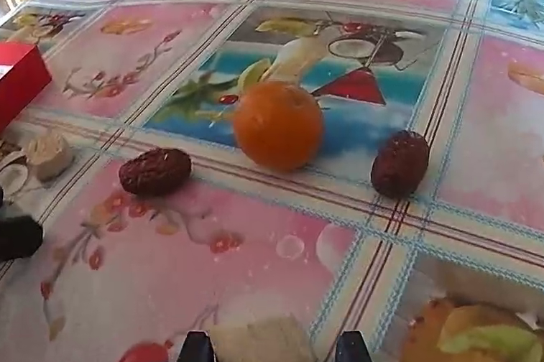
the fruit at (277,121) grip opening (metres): 0.035
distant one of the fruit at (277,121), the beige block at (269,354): fruit
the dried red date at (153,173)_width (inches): 0.8
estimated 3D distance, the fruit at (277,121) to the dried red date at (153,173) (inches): 2.2
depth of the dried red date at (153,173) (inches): 6.8
